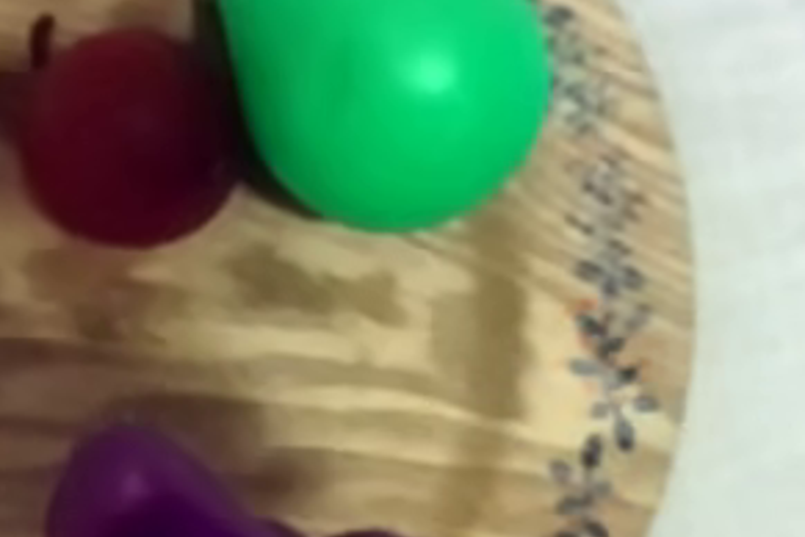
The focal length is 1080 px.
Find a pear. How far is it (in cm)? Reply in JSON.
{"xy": [385, 29], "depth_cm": 20.1}
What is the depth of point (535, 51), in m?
0.211
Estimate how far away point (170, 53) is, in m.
0.216
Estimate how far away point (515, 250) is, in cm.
27.5
